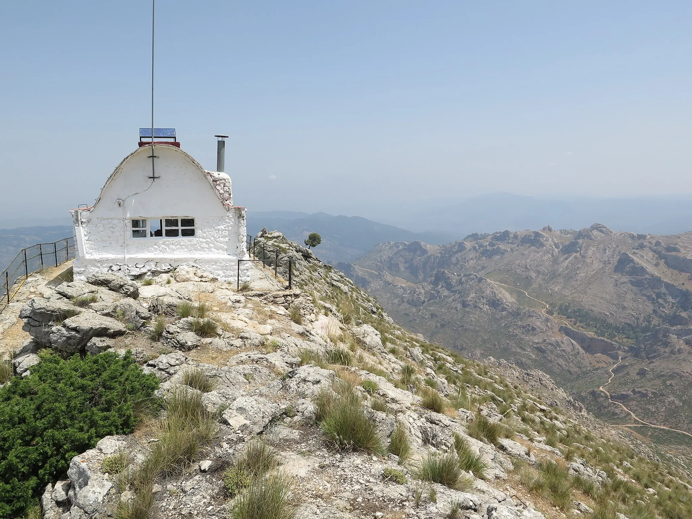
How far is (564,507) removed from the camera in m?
7.18

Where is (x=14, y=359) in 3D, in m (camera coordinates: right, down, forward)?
(-8.19, 2.47, 9.46)

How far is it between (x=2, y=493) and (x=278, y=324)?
8424 millimetres

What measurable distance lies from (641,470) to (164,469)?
1954cm

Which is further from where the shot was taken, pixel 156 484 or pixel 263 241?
pixel 263 241

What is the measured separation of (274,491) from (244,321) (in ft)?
28.5

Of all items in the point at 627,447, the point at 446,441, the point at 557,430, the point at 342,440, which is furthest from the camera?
the point at 627,447

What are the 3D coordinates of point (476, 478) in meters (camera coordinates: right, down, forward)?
(2.31, 3.88, 6.79)

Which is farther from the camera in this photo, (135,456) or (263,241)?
(263,241)

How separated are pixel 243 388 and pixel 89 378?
2.73 metres

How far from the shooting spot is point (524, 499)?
7008 mm

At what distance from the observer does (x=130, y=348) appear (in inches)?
357

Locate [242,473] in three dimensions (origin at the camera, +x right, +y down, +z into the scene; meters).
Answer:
(-1.37, 2.85, 5.10)

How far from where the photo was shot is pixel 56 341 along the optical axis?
29.1 feet

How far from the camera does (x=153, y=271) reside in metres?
18.6

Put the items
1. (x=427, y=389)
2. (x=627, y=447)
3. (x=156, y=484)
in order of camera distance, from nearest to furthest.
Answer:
(x=156, y=484)
(x=427, y=389)
(x=627, y=447)

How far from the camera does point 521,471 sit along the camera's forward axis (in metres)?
8.08

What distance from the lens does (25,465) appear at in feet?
17.5

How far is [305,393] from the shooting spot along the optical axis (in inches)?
306

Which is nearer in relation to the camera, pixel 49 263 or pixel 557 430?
pixel 557 430

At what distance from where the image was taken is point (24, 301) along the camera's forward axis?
1664 centimetres

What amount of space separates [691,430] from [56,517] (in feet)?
319

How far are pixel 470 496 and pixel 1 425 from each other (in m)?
6.90
